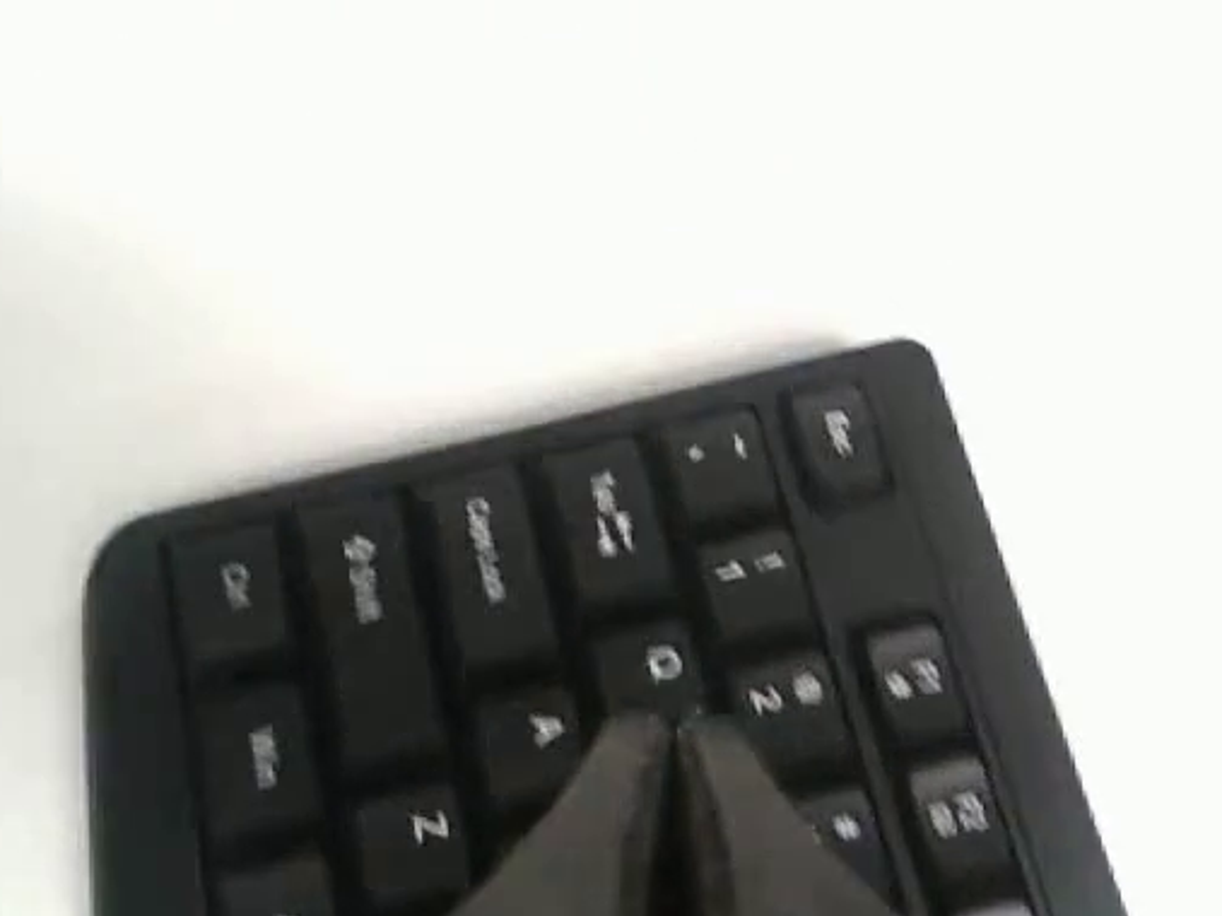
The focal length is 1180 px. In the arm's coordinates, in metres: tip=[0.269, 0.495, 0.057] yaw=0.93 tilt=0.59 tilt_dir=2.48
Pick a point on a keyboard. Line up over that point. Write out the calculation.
Keyboard: pixel (355, 673)
Going straight down, the gripper lands at: (652, 847)
Offset right in the picture ≈ -0.044 m
Offset up in the picture ≈ 0.025 m
Picture right, in the arm's axes = (cos(yaw), sin(yaw)) = (cos(0.93), sin(0.93)) = (0.598, 0.802)
Picture up, in the arm's axes = (-sin(yaw), cos(yaw)) = (-0.802, 0.598)
Move = offset right * picture right + offset up * picture up = -0.044 * (0.598, 0.802) + 0.025 * (-0.802, 0.598) = (-0.046, -0.020) m
Target = tip + move = (0.269, 0.495) + (-0.046, -0.020) = (0.223, 0.475) m
Length of the move = sqrt((-0.046)^2 + (-0.020)^2) = 0.050 m
Lined up before moving (within 0.02 m)? 0.050 >= 0.02, so no
